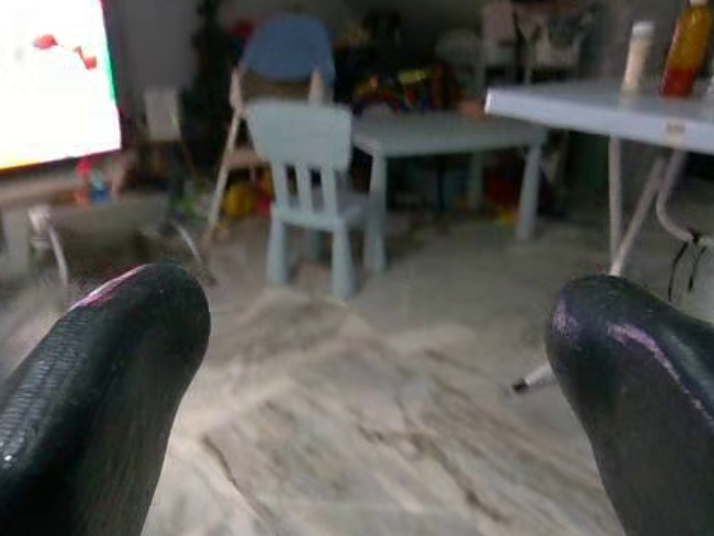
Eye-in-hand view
**I need to know if pixel (x=365, y=462) is closer than 60 centimetres to the camera.
[1] Yes [2] No**
2

**Determine whether pixel (x=431, y=444) or pixel (x=634, y=388) is closer to the camera.
[1] pixel (x=634, y=388) [2] pixel (x=431, y=444)**
1

**Depth estimate for pixel (x=345, y=459), please.
[1] 629 centimetres [2] 133 centimetres [3] 290 centimetres**
2

**Estimate the distance between the camera and pixel (x=394, y=485).
[1] 79 centimetres [2] 127 centimetres**
2

**How far back from the lens is pixel (x=434, y=503)?
[1] 122 centimetres [2] 670 centimetres [3] 380 centimetres [4] 216 centimetres**
1

